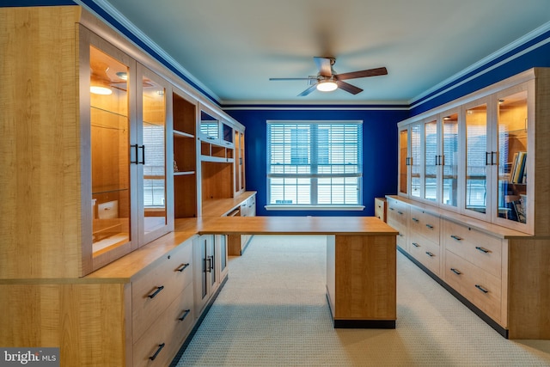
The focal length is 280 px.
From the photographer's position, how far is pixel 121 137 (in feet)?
5.41

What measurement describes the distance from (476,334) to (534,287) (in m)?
0.56

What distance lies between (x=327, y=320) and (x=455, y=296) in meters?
1.44

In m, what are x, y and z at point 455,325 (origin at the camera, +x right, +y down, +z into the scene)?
(1.51, 1.19, 2.38)

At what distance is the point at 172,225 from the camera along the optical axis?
7.52ft

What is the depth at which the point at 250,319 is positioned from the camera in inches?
98.2

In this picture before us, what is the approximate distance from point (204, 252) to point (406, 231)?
3.02m

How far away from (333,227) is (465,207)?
63.9 inches

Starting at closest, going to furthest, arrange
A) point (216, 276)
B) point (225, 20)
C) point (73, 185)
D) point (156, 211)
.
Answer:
point (73, 185), point (156, 211), point (225, 20), point (216, 276)

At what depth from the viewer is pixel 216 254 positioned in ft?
9.34

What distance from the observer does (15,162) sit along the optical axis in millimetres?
1348

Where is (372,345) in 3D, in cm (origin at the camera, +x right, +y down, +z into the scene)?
(72, 120, 211)

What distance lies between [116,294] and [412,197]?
163 inches

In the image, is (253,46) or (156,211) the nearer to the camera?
(156,211)

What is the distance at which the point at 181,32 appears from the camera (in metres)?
2.65

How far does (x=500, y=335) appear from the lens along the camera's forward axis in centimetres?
222

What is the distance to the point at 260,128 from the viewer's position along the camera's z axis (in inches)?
220

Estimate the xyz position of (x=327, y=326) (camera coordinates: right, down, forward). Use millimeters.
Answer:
(438, 1182, 2357)

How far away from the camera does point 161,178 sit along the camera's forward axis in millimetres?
2082

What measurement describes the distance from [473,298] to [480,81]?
260cm

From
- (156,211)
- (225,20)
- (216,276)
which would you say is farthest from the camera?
(216,276)

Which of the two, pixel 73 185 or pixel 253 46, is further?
pixel 253 46
